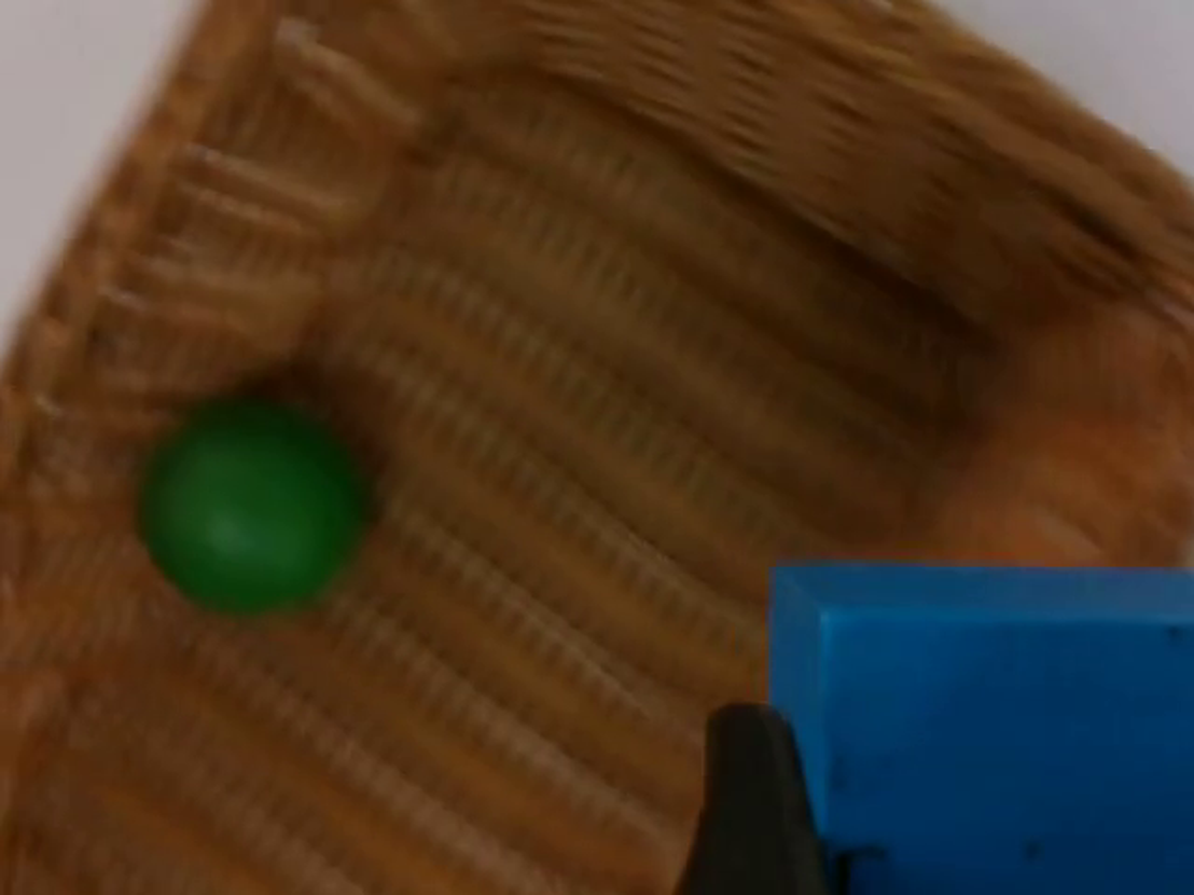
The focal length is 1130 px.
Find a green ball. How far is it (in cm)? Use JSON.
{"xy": [252, 508], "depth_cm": 21.3}
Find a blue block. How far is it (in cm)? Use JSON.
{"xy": [989, 728], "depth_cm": 10.2}
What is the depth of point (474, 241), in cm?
24.7
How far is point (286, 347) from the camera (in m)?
0.245
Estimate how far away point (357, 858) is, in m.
0.253
